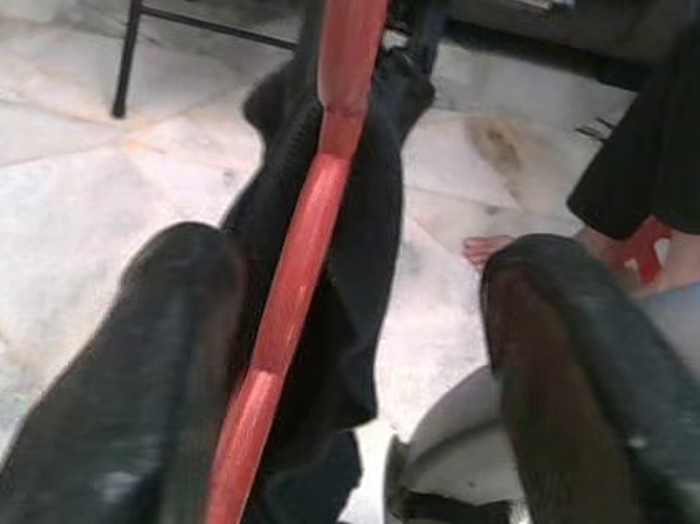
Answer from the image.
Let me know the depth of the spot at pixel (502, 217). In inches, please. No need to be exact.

The camera sees the spot at pixel (502, 217) at a depth of 47 in.

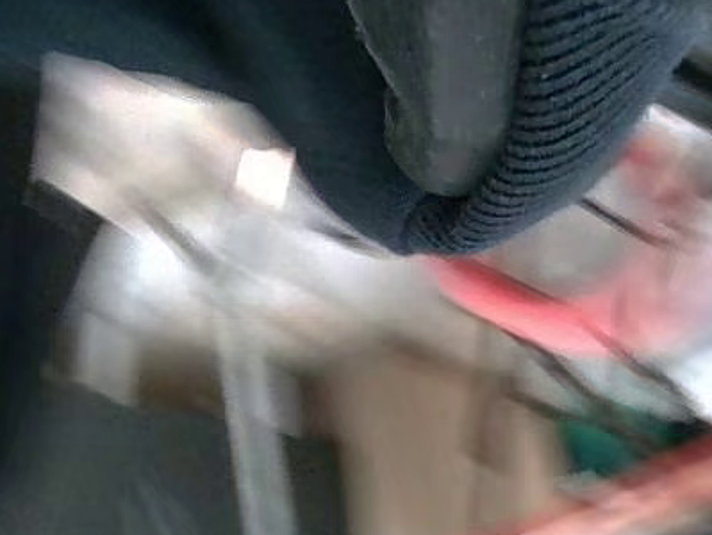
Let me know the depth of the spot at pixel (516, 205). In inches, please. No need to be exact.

The camera sees the spot at pixel (516, 205) at a depth of 3 in.

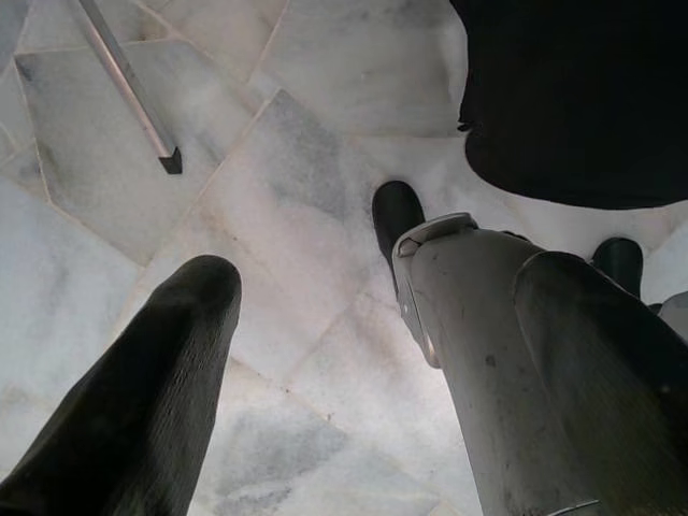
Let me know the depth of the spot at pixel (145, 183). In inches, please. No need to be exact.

The camera sees the spot at pixel (145, 183) at a depth of 23 in.

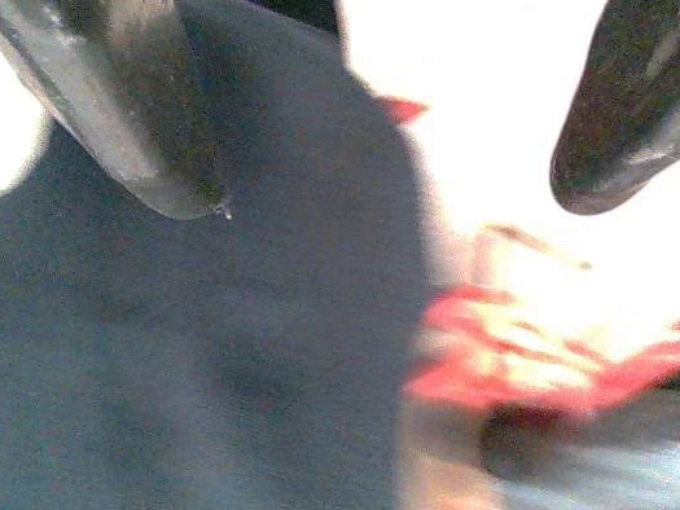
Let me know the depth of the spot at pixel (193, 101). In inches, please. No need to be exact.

The camera sees the spot at pixel (193, 101) at a depth of 3 in.

